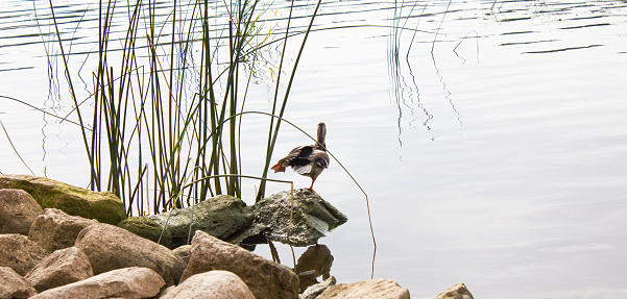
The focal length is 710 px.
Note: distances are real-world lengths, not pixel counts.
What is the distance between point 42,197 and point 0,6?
18659mm

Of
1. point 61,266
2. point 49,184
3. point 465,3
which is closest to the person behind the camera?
point 61,266

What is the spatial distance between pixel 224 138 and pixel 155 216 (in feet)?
8.05

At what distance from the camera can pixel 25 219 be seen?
4219 millimetres

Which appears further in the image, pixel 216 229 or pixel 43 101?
pixel 43 101

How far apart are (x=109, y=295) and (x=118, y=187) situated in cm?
210

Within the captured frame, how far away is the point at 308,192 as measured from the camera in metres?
5.35

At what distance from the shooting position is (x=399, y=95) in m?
8.80

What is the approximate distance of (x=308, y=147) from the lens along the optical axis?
5375 mm

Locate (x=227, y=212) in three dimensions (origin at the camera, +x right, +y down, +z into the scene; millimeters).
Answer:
(-614, 449, 5059)

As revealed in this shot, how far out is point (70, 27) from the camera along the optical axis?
1588 cm

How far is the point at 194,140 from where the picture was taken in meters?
7.62

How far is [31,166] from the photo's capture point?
23.4 ft

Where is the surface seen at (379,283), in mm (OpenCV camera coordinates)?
(330, 676, 3543)

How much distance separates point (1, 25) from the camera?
59.5 ft

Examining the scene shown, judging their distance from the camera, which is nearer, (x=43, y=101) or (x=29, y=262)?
(x=29, y=262)

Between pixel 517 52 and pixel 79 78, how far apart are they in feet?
22.7

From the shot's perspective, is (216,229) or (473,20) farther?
(473,20)

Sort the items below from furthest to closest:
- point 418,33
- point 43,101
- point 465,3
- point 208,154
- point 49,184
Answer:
1. point 465,3
2. point 418,33
3. point 43,101
4. point 208,154
5. point 49,184

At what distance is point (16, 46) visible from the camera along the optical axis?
1508 cm

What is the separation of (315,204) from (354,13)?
1176 cm

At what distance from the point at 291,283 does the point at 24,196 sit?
1.81 meters

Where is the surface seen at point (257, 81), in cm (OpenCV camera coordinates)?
(-83, -100, 1045)
